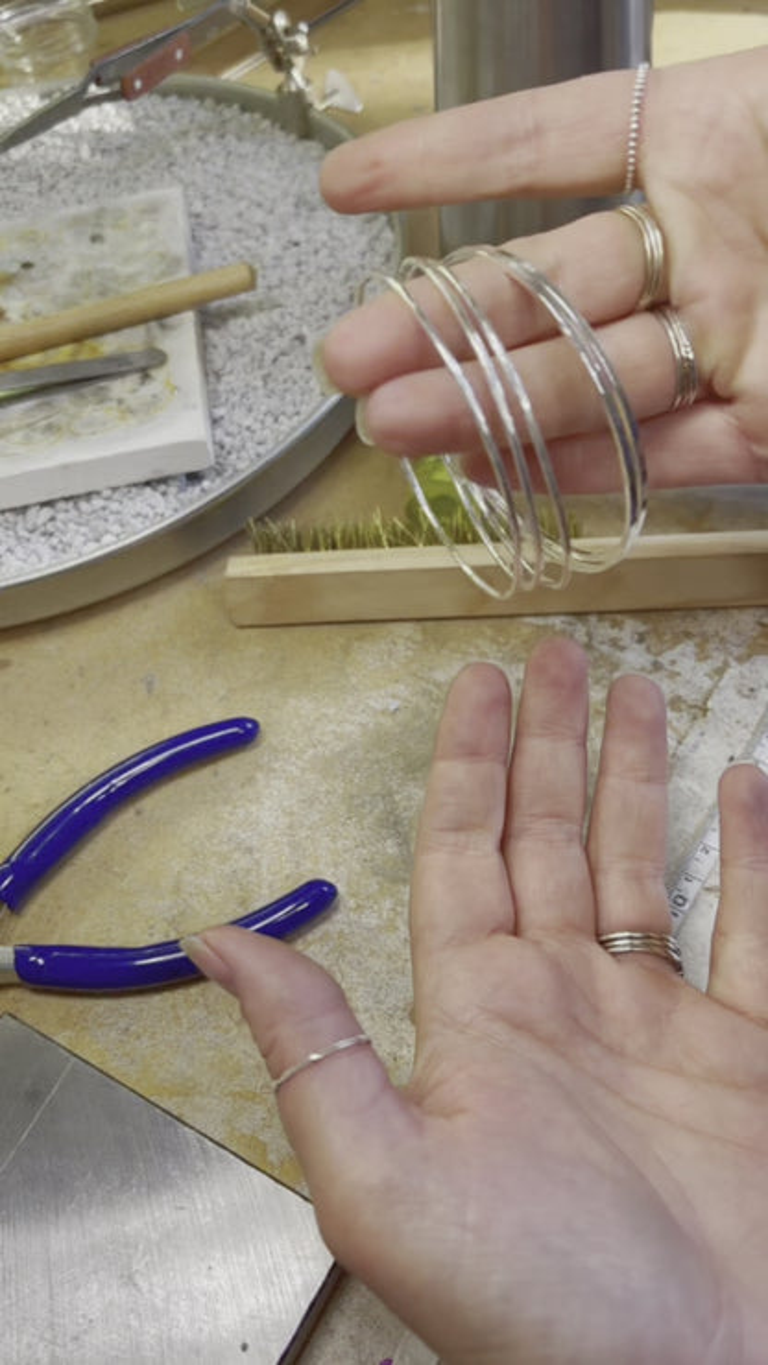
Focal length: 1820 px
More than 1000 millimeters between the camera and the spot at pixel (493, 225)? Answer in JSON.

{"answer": false}

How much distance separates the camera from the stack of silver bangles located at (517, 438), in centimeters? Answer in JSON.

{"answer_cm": 33}

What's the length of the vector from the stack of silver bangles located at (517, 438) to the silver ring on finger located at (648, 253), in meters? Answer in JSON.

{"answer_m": 0.06}

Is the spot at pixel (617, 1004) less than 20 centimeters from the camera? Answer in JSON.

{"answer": false}

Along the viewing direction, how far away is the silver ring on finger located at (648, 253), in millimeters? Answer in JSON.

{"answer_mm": 363}

